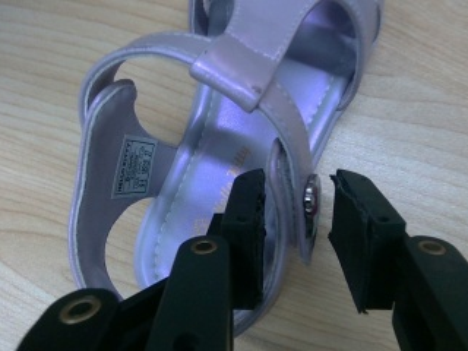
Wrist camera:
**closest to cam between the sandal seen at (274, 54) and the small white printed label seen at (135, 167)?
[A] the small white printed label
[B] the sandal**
B

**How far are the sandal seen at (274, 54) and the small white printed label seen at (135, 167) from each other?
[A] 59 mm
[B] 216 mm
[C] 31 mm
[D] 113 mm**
A

